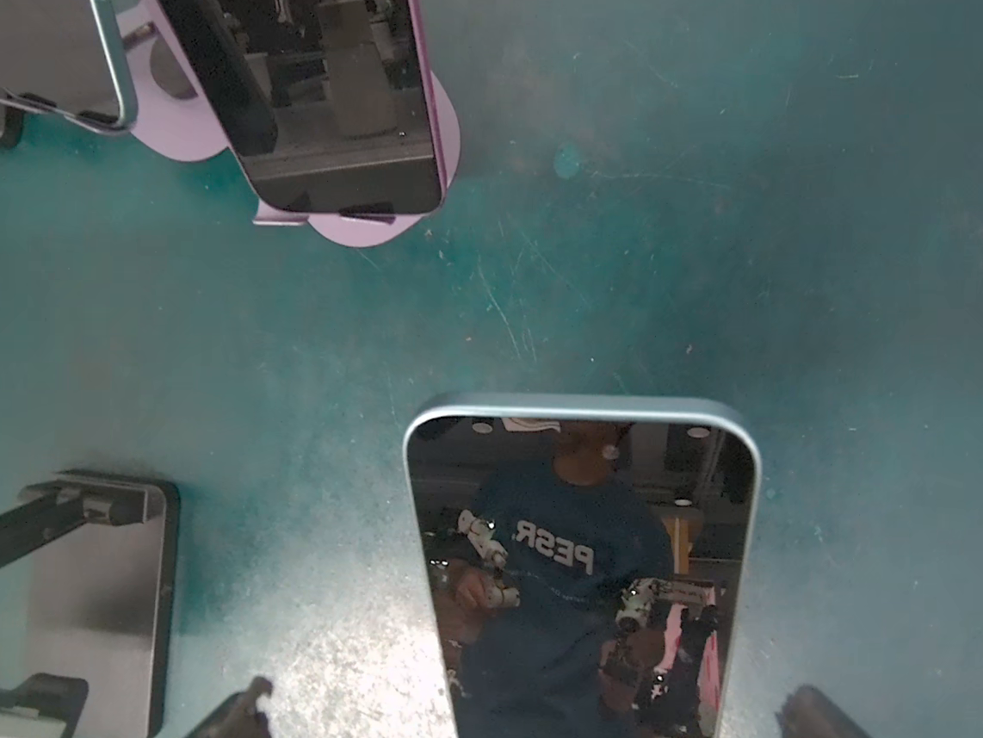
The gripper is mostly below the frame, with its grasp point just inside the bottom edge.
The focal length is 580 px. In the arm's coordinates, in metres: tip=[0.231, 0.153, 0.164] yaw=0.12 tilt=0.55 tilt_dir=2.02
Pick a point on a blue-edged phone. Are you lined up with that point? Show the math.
Blue-edged phone: at (583, 609)
Going straight down, the gripper lands at: (555, 633)
Error right in the image: about 0.007 m
Error up in the image: about 0.006 m
Image right, in the arm's axes = (cos(yaw), sin(yaw)) = (cos(0.12), sin(0.12)) = (0.993, 0.120)
Image up, in the arm's axes = (-sin(yaw), cos(yaw)) = (-0.120, 0.993)
Move = error right * image right + error up * image up = 0.007 * (0.993, 0.120) + 0.006 * (-0.120, 0.993) = (0.006, 0.007) m
New position = tip + move = (0.231, 0.153) + (0.006, 0.007) = (0.237, 0.160) m
Length of the move = sqrt(0.006^2 + 0.007^2) = 0.009 m
Lined up (within 0.02 m)? 0.009 < 0.02, so yes
